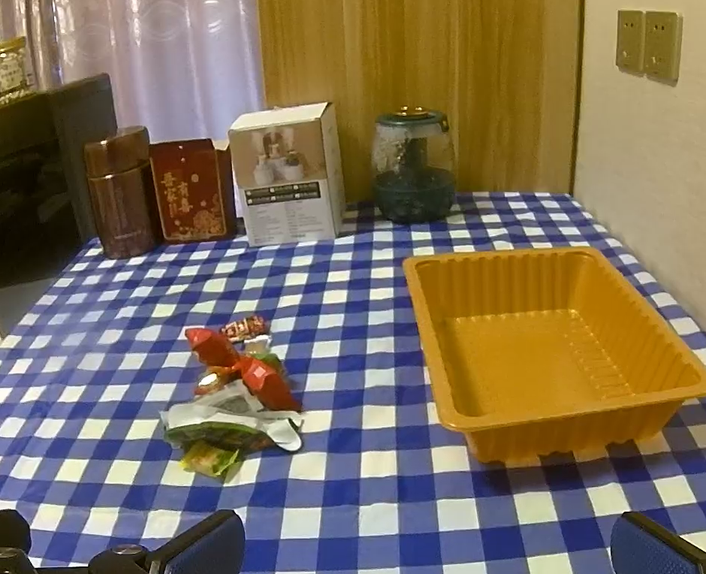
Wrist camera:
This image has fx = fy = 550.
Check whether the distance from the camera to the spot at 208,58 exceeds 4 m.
Nope.
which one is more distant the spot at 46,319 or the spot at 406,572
The spot at 46,319.
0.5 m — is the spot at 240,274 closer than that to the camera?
Nope.
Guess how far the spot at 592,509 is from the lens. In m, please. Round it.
0.34 m.
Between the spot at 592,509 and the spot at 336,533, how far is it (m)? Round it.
0.18 m.
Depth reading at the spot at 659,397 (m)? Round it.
0.35 m.
